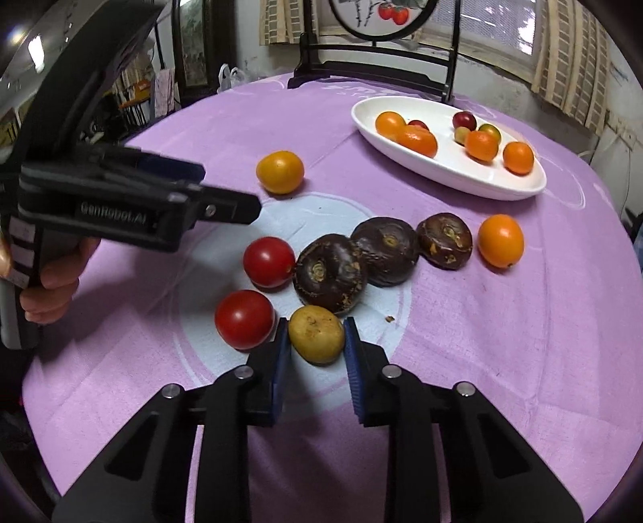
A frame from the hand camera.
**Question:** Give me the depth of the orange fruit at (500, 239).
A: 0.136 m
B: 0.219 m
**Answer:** A

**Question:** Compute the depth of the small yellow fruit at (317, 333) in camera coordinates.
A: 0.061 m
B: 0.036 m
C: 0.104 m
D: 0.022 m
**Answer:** C

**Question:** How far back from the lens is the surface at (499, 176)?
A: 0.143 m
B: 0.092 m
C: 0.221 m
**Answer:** C

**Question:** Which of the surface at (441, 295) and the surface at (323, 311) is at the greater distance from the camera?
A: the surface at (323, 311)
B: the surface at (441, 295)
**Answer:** B

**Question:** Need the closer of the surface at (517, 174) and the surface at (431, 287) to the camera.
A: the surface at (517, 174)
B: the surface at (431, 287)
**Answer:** B

